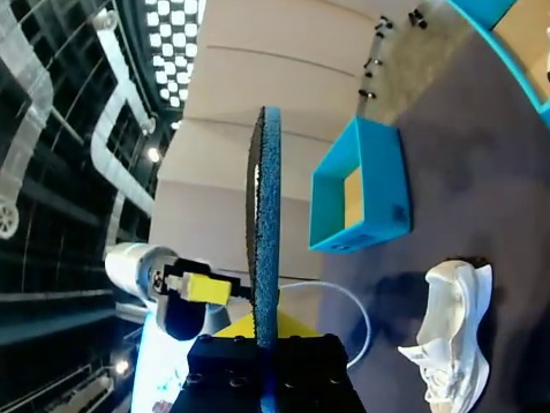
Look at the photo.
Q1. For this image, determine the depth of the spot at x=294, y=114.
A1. The camera is 2.37 m from the spot at x=294, y=114.

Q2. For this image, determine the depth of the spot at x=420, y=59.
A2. The camera is 1.44 m from the spot at x=420, y=59.

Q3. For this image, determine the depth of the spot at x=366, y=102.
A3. The camera is 2.39 m from the spot at x=366, y=102.

